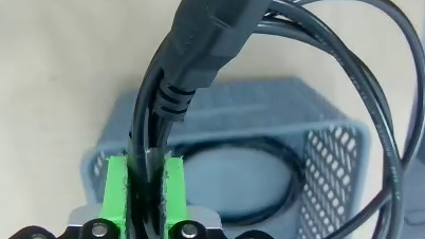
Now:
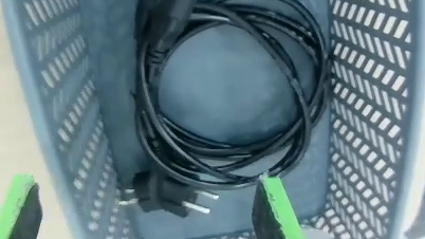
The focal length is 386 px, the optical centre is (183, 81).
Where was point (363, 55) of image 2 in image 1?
[323, 178]
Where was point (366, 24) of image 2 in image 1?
[328, 160]
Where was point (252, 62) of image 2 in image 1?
[244, 167]
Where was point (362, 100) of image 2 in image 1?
[320, 205]
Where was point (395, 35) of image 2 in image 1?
[343, 181]
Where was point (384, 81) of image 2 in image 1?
[334, 203]
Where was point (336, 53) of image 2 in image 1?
[308, 164]
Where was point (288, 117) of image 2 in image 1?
[268, 202]
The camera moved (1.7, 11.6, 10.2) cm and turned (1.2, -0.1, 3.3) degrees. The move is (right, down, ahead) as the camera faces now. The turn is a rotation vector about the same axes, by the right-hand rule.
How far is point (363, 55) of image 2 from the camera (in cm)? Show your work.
Match in image 1: (323, 178)
Lens distortion: too large to triangulate
Depth ≈ 25.9 cm
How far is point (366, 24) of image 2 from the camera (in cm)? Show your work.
Match in image 1: (328, 160)
Lens distortion: too large to triangulate
Depth ≈ 24.7 cm
